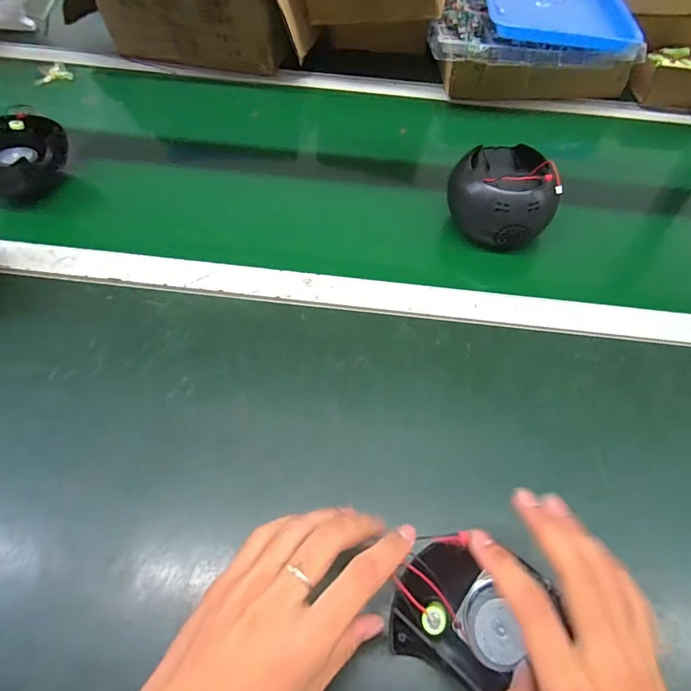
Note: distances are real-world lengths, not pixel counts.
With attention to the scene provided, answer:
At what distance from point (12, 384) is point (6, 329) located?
7.3cm

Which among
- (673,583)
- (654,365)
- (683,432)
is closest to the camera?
(673,583)

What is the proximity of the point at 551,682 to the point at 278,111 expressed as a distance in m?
0.909

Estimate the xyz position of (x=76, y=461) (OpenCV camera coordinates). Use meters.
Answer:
(-0.232, 0.098, 0.461)

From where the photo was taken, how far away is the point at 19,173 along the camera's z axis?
0.596m

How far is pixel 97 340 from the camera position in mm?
517

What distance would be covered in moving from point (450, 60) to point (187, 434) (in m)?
0.649

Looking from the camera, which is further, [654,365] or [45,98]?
[45,98]

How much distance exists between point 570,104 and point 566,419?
2.020ft

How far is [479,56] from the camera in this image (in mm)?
653

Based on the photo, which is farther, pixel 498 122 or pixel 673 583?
pixel 498 122

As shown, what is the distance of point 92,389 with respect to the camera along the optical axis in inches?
19.21

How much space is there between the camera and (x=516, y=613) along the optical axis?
254mm

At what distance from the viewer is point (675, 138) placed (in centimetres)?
70.7

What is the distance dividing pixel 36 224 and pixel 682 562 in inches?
36.12

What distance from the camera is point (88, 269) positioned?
569 millimetres

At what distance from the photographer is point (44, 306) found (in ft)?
1.781

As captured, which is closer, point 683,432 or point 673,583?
point 673,583

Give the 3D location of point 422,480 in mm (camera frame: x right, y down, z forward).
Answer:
(71, 116, 419)

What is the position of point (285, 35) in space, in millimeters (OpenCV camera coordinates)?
(-96, -507, 716)

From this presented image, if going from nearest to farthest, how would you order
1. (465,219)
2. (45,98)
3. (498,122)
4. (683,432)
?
(683,432), (465,219), (498,122), (45,98)

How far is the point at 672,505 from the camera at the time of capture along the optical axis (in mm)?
381

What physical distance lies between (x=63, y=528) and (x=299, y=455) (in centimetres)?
19.4
